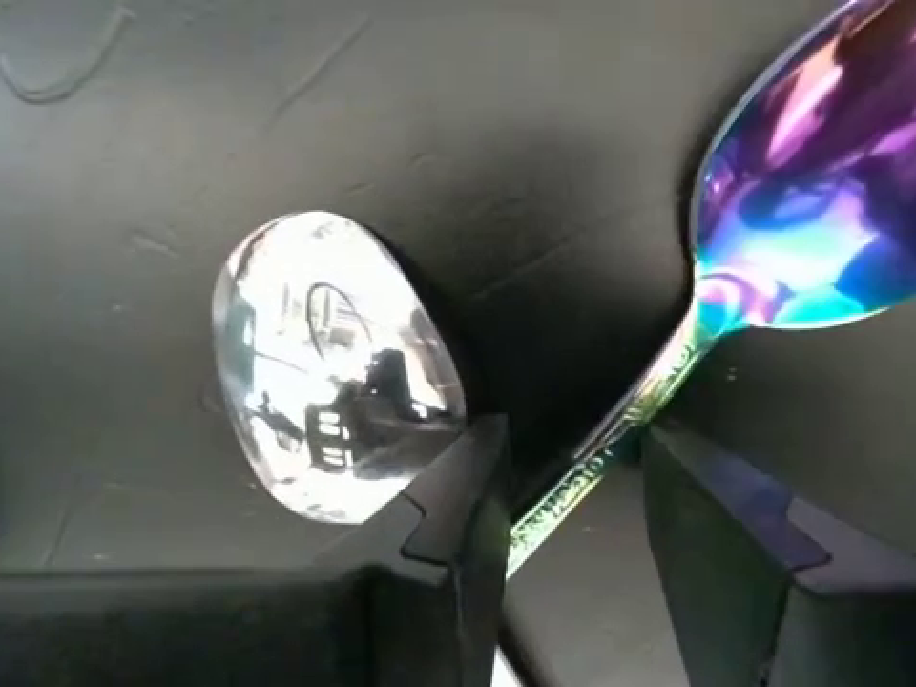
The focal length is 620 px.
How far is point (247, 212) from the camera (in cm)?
10.0
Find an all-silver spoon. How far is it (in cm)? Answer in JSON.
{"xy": [331, 373], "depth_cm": 9.7}
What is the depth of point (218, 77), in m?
0.095
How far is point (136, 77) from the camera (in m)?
0.095
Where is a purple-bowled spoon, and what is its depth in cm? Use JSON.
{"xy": [873, 172], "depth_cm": 8.3}
